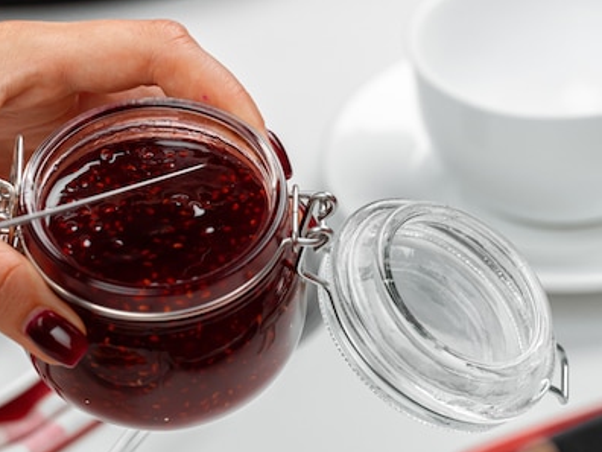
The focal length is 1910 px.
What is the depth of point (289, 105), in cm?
75.1
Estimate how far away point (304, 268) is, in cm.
51.3
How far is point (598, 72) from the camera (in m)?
0.716
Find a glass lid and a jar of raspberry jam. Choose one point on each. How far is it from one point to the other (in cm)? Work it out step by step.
Glass lid: at (438, 315), depth ≈ 51.3 cm
Jar of raspberry jam: at (251, 277), depth ≈ 48.6 cm
Offset in the image plane ≈ 5.2 cm
Depth offset = 51.3 - 48.6 = 2.7 cm
Distance = √(offset in the image plane² + depth offset²) = √(5.2² + 2.7²) = 5.9 cm
